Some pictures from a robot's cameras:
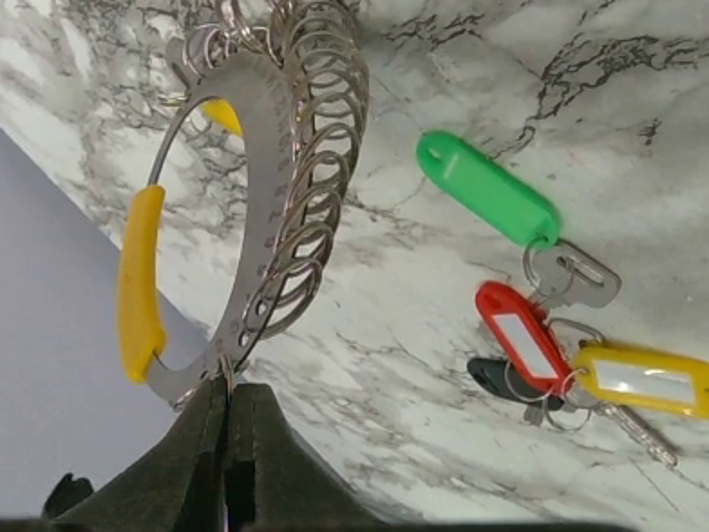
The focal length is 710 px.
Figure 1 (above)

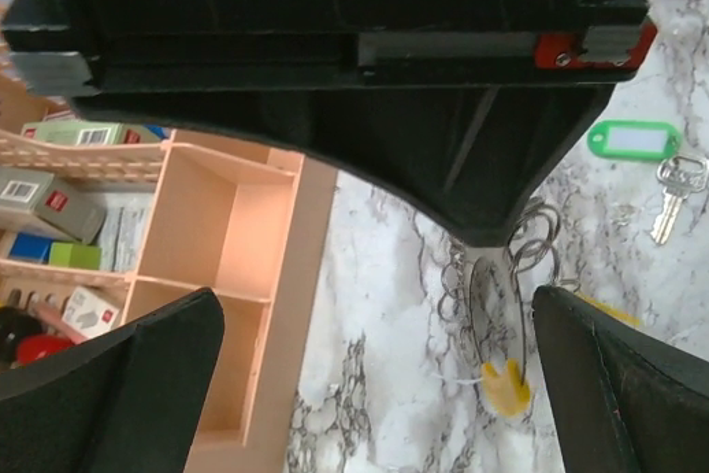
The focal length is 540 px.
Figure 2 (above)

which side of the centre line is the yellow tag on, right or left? Right
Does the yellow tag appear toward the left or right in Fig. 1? Right
